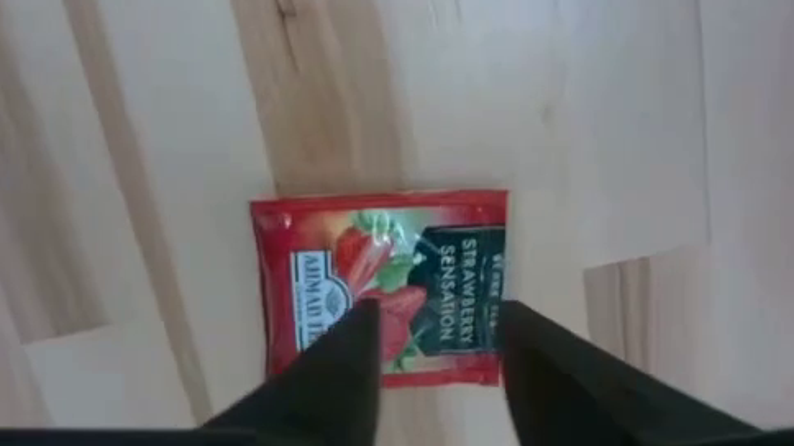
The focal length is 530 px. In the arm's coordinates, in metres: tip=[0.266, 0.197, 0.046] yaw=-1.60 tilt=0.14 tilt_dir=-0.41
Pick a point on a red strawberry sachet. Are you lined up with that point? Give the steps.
Red strawberry sachet: at (404, 250)
Going straight down, the gripper lands at: (415, 248)
Gap right in the image ≈ -0.003 m
Gap up in the image ≈ -0.001 m
Image right, in the arm's axes = (cos(yaw), sin(yaw)) = (cos(-1.60), sin(-1.60)) = (-0.029, -1.000)
Image up, in the arm's axes = (-sin(yaw), cos(yaw)) = (1.000, -0.029)
Move = gap right · image right + gap up · image up = -0.003 · (-0.029, -1.000) + (-0.001) · (1.000, -0.029) = (-0.001, 0.003) m
New position = tip + move = (0.266, 0.197) + (-0.001, 0.003) = (0.265, 0.200) m
Length of the move = √((-0.001)² + 0.003²) = 0.003 m
Lined up (within 0.02 m)? 0.003 < 0.02, so yes
